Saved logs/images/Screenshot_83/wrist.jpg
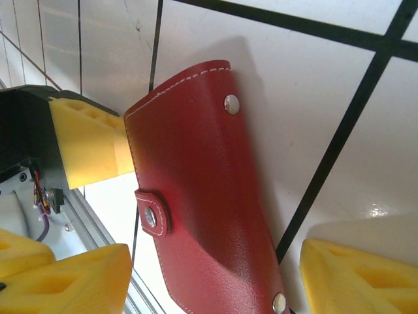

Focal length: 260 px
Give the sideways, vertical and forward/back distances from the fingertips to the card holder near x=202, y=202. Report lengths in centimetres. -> 0.4 cm left / 1.5 cm up / 1.1 cm forward
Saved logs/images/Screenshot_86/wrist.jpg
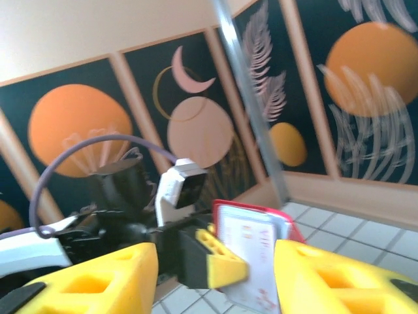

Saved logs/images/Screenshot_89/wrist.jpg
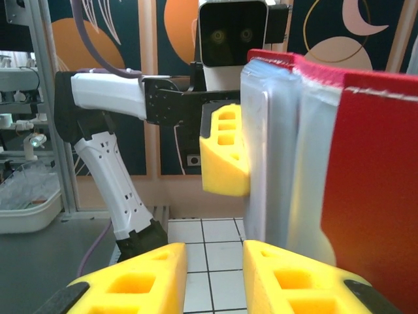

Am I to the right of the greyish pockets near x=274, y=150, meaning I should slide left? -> no
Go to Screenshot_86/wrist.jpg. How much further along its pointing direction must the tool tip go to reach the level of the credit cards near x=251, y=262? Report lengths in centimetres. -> around 10.3 cm
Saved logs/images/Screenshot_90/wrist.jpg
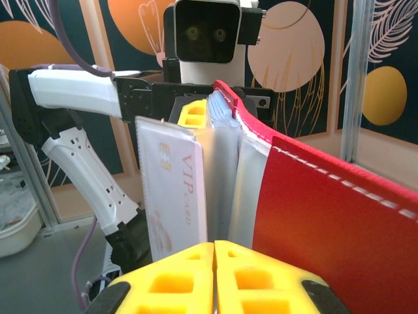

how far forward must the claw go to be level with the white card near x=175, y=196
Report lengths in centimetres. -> around 2.0 cm
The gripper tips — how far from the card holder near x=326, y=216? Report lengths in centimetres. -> around 4.6 cm
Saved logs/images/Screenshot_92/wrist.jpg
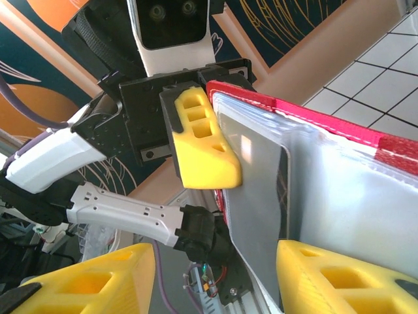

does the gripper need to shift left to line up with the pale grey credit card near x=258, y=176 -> no
